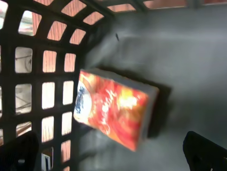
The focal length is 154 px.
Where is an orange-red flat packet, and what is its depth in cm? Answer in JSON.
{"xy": [115, 114], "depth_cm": 12.9}
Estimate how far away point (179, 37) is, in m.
0.12
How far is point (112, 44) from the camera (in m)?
0.16
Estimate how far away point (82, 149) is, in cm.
19.1
